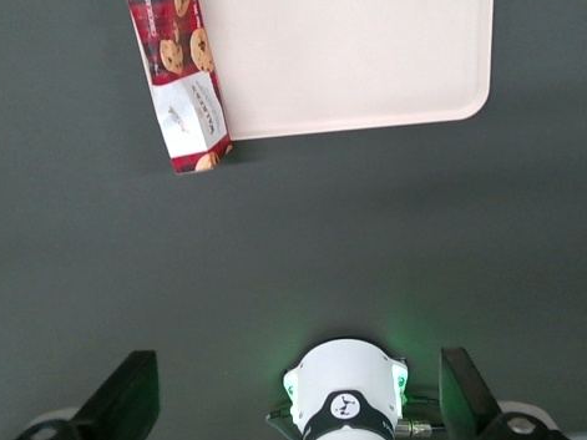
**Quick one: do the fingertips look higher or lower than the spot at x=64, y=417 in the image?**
In the image, the fingertips appear higher than the spot at x=64, y=417.

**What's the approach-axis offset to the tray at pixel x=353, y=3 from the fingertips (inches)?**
About 15.1 in, forward only.

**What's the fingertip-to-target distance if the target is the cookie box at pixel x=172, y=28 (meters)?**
0.381 m in a straight line.

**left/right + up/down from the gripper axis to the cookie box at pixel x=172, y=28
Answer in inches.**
Shift 5.3 in to the left and 6.3 in up.

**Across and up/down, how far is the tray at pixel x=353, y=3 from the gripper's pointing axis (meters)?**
In the gripper's frame, pointing the fingers straight at the tray at pixel x=353, y=3 calls for a shift of 0.038 m to the right and 0.195 m up.

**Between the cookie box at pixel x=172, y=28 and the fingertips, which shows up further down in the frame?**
In the frame, the fingertips appear further down.

